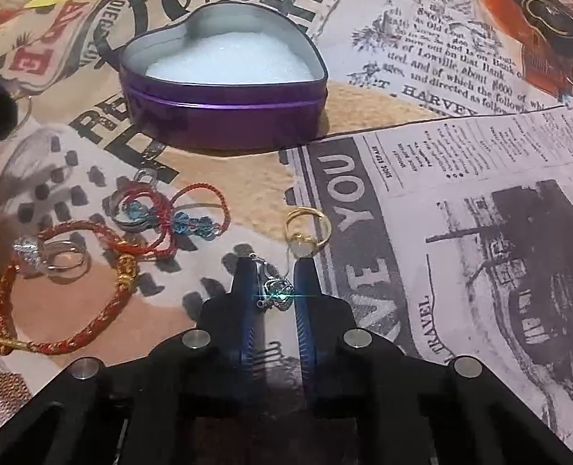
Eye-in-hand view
Work out how far pixel (1, 201) is from the camera's viewpoint. (Unit: centimeters)
approx. 12.7 centimeters
Could you estimate how far pixel (450, 421) is from the camera, in centimeters?
approx. 6.3 centimeters
camera to pixel (353, 266) distance pls
(Unit: centimeters)
approx. 13.2 centimeters
Check whether the distance from the camera to pixel (447, 24) is below 40 centimeters.
yes
Estimate depth: pixel (333, 46). (Unit: centimeters)
approx. 21.0 centimeters
Find the depth of pixel (200, 183). (Unit: centimeters)
approx. 15.1 centimeters
What is the distance between the camera and pixel (37, 121), in centimeters?
approx. 16.6 centimeters
dist pixel (353, 266) to pixel (200, 183), in centimeters?
approx. 7.3 centimeters
